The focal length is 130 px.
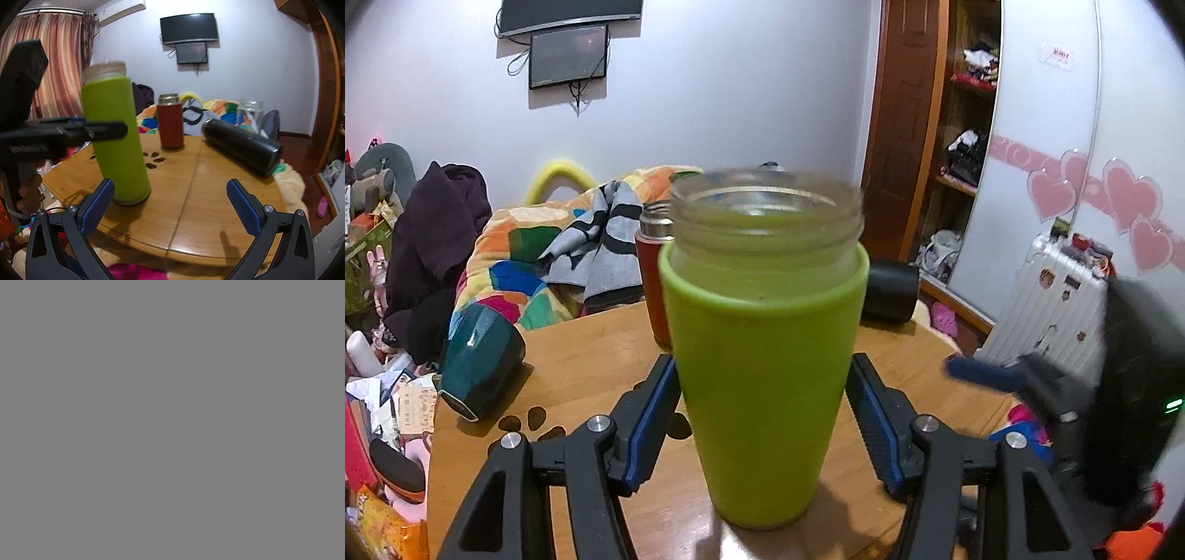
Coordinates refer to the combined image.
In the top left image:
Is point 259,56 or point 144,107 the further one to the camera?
point 259,56

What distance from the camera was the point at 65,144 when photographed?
0.071 m

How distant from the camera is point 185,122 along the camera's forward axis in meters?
0.573

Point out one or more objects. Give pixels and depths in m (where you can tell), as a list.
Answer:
- wooden table (204, 189): 0.193 m
- black bottle (241, 144): 0.228 m
- clear glass jar (249, 114)
- red bottle (170, 123): 0.299 m

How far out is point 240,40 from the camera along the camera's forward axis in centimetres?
116.0

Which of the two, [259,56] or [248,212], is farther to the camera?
[259,56]

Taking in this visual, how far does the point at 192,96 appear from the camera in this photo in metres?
1.755

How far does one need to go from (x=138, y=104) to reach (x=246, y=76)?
144.1 cm

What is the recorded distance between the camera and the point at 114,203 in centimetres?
17.4

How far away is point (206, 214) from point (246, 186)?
3.47 inches

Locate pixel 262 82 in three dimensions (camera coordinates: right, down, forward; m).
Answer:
(1.265, -0.821, 1.344)

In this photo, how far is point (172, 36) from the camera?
53.37 inches

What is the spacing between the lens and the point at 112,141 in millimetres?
129

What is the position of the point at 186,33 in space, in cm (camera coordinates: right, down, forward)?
(21.9, -142.9, 128.3)

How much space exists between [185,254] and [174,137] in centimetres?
24.7

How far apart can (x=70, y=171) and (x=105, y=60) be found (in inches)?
91.06

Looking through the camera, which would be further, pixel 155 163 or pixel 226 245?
pixel 155 163

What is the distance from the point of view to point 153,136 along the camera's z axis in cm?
42.0
